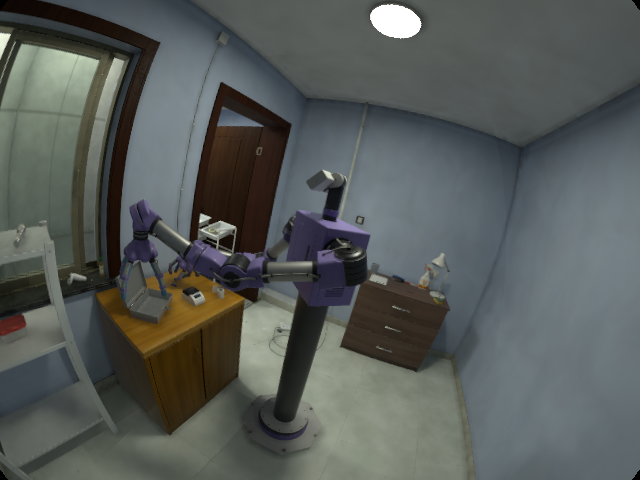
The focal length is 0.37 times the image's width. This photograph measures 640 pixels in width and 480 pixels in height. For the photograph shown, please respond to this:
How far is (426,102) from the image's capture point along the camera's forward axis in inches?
71.64

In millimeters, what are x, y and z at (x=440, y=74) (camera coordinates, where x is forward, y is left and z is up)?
(1273, -875, 1201)

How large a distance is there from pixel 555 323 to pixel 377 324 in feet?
5.17

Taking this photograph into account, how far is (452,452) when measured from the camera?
1075 mm

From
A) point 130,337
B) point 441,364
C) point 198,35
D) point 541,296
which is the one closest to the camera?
point 130,337

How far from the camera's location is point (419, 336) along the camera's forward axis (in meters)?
2.01

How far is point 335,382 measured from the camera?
180.6 cm

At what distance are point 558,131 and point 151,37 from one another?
2874 millimetres

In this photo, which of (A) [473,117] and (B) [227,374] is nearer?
(B) [227,374]

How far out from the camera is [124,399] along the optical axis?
95.5cm

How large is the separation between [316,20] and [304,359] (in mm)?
1937

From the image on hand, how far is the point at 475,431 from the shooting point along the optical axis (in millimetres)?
1126

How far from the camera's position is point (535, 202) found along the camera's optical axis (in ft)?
4.72

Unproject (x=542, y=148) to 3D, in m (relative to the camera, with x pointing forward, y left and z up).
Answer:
(1.339, -1.988, 0.817)

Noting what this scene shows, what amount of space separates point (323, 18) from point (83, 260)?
2.06m

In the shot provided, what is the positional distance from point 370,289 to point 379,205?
89.2 centimetres

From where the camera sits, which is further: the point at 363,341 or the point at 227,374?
the point at 363,341

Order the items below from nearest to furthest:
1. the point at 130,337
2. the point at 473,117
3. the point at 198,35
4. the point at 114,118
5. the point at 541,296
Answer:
the point at 130,337 → the point at 114,118 → the point at 198,35 → the point at 541,296 → the point at 473,117

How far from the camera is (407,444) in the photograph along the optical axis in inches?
47.06

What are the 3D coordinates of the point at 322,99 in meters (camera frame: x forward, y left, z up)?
(2.470, -0.030, 1.661)

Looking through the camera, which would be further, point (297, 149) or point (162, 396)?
point (297, 149)

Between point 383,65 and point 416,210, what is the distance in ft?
4.75

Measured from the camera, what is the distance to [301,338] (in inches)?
40.14
